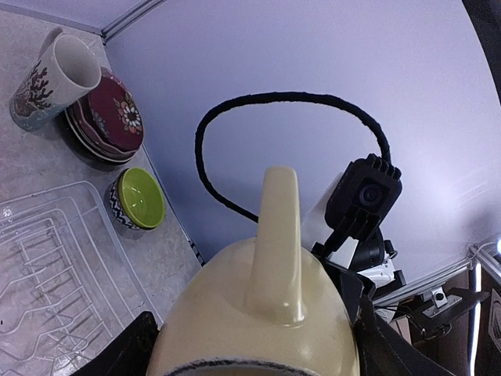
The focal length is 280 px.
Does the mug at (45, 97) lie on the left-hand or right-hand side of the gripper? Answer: left
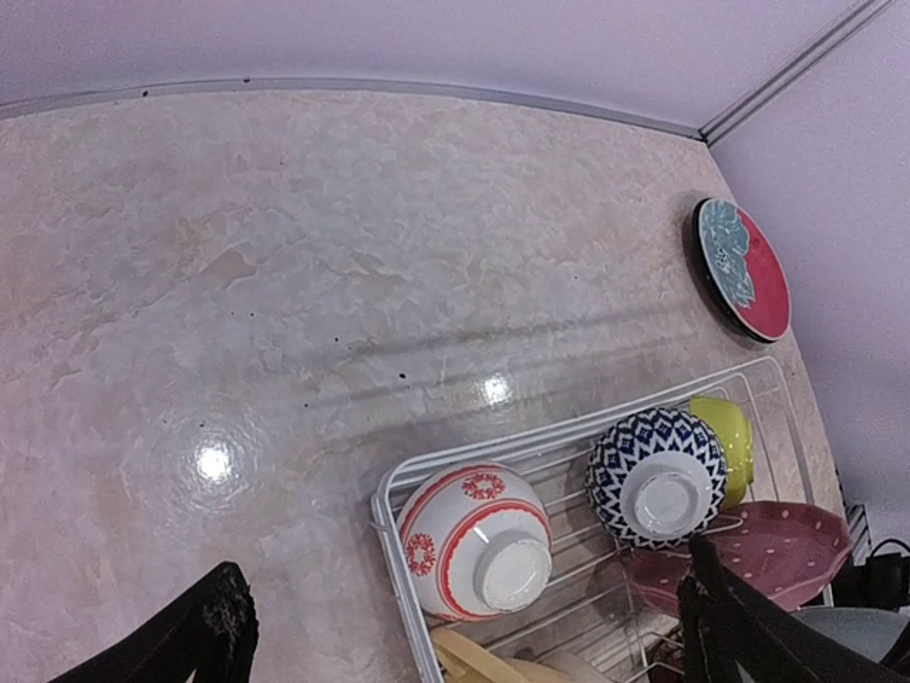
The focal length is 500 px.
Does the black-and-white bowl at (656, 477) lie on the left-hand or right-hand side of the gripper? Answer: right
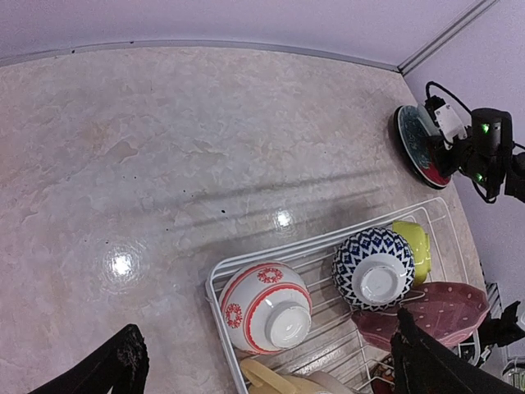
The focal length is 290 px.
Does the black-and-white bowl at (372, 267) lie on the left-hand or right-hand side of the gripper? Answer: right
